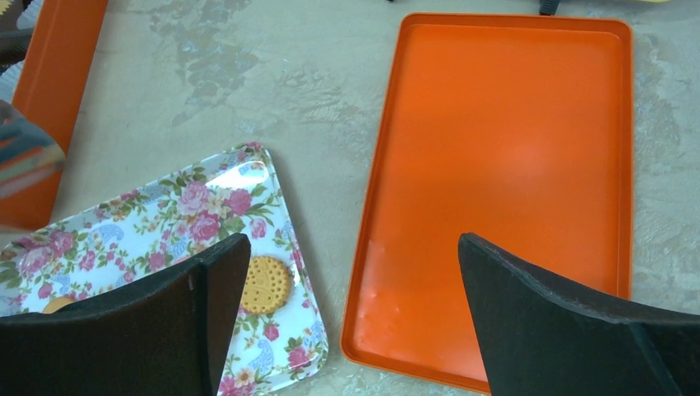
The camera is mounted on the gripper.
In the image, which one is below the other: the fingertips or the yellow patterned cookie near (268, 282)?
the yellow patterned cookie near (268, 282)
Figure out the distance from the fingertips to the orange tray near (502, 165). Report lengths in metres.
0.205
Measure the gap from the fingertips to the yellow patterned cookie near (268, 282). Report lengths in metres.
0.171
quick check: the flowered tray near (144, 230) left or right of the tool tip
left
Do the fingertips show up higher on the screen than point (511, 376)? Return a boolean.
true
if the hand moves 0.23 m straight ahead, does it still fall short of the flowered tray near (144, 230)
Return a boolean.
false
